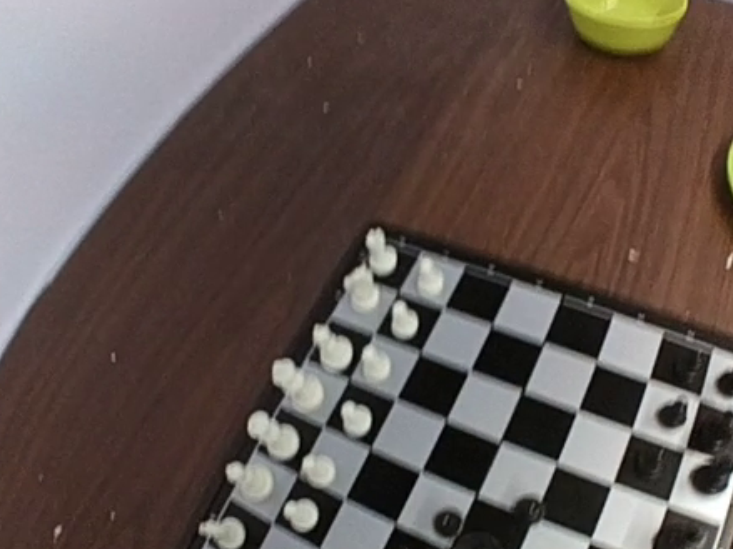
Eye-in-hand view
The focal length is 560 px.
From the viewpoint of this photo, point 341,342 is 13.0 inches away.
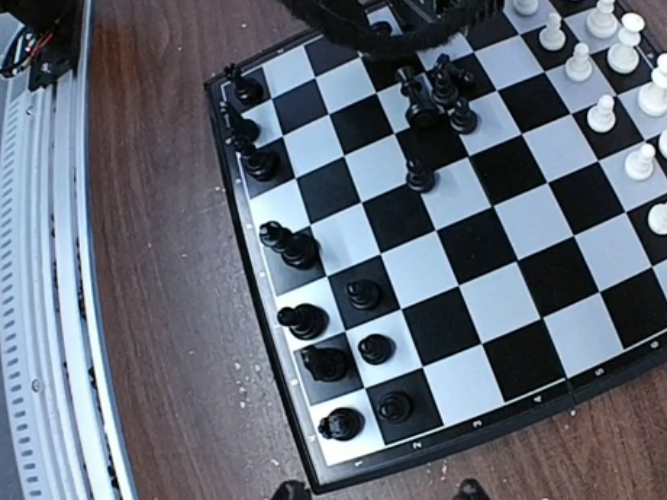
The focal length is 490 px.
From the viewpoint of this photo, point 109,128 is 15.0 inches away.
